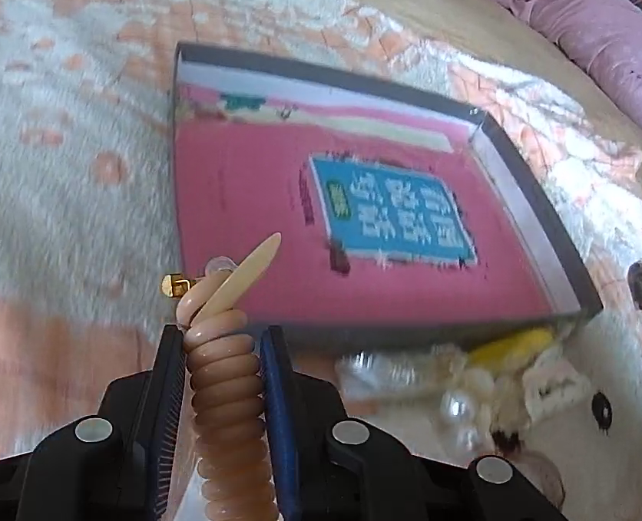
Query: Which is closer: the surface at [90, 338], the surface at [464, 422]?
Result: the surface at [90, 338]
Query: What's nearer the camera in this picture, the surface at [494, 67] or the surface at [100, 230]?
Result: the surface at [100, 230]
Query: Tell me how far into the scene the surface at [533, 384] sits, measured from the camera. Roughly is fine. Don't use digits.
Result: twenty-six centimetres
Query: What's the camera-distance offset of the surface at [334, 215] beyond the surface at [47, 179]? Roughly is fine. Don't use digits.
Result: seven centimetres
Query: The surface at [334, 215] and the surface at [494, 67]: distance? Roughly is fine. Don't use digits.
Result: forty-eight centimetres
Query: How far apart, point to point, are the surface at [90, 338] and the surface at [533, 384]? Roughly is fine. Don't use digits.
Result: twenty-four centimetres
